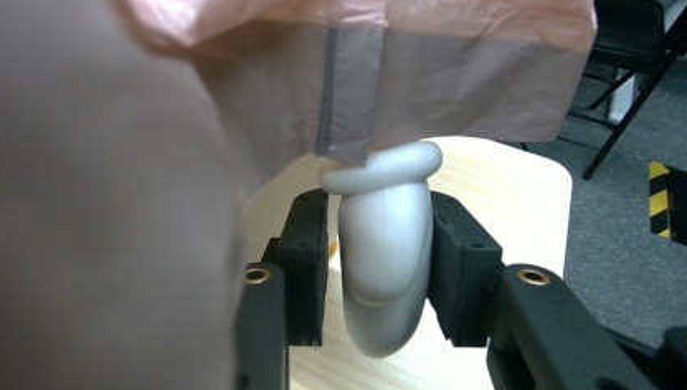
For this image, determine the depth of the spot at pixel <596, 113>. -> Somewhere near 56.7 inches.
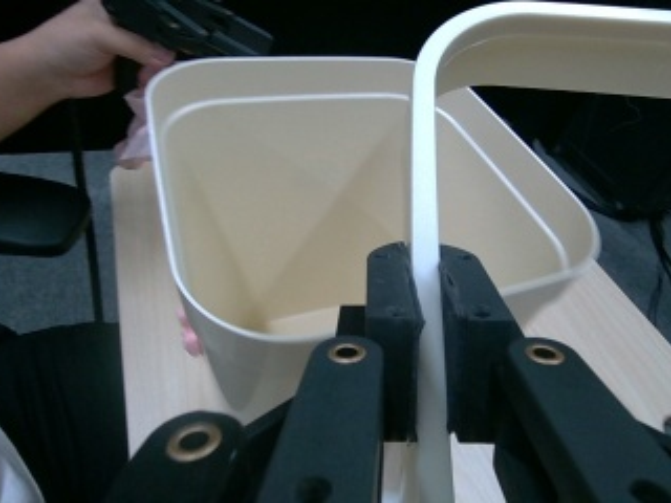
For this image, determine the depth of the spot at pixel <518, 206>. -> Somewhere near 8.6 inches.
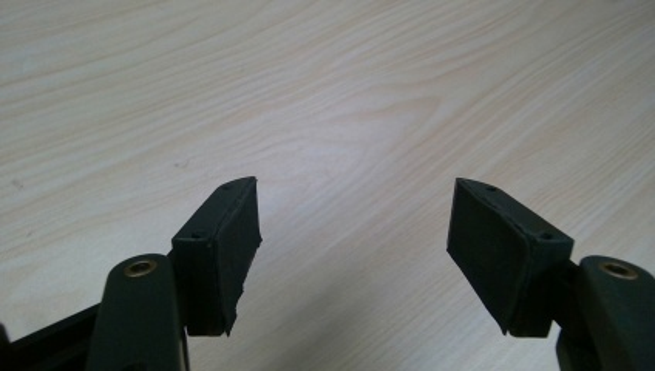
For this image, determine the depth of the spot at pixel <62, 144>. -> Somewhere near 6.5 inches.
